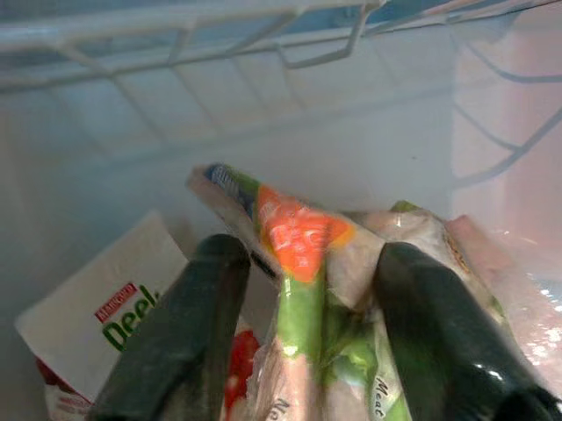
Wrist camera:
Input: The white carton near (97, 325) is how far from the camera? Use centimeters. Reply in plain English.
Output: Looking through the camera, the white carton near (97, 325) is about 13.4 cm away.
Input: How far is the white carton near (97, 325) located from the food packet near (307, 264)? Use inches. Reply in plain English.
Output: Going straight from the white carton near (97, 325) to the food packet near (307, 264) covers 3.9 in.
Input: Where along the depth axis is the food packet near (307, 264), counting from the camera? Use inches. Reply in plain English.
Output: Relative to the camera, the food packet near (307, 264) sits at a depth of 3.2 in.
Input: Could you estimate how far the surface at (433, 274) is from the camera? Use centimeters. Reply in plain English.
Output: The surface at (433, 274) lies at roughly 7.6 cm from the camera.
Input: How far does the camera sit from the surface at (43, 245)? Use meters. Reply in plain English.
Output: The distance between the lens and the surface at (43, 245) is 0.150 m.
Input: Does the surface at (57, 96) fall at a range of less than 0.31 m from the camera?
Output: yep
